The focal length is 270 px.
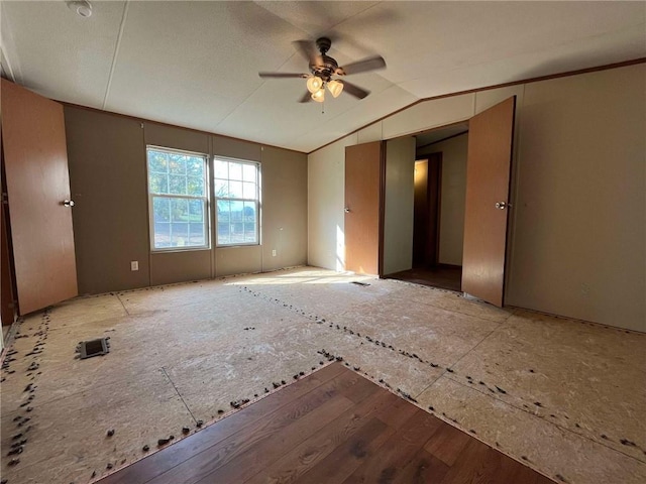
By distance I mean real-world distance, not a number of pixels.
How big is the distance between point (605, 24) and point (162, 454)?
151 inches

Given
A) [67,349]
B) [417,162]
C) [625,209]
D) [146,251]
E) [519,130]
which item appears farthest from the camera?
[417,162]

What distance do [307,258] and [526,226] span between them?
385 cm

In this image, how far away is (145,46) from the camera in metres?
2.28

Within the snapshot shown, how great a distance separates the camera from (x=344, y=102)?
356 cm

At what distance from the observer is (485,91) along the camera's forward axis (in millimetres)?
3211

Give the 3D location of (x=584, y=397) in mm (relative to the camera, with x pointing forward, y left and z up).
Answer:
(1540, -1485, -884)

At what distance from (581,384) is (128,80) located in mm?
4498

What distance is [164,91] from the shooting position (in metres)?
3.01

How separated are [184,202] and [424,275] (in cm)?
407

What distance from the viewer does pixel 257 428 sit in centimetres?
131

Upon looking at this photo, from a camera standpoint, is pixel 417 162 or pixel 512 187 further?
pixel 417 162

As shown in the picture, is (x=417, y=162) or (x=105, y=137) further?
(x=417, y=162)

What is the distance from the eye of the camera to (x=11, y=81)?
2.63 m

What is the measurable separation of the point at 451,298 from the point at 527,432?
2.16 metres

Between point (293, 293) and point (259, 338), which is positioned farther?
point (293, 293)

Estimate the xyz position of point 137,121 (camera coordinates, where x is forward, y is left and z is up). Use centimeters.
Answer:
(368, 251, 164)

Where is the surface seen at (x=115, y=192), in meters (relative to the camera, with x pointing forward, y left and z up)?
(3.58, 2.73, 0.66)

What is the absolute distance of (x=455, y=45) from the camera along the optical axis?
7.80ft

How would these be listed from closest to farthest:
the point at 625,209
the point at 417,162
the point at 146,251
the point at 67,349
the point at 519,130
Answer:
the point at 67,349 < the point at 625,209 < the point at 519,130 < the point at 146,251 < the point at 417,162

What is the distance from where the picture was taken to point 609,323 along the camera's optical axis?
258 centimetres

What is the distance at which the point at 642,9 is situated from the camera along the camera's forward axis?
1833 mm

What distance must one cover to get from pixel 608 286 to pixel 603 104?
1.72 metres
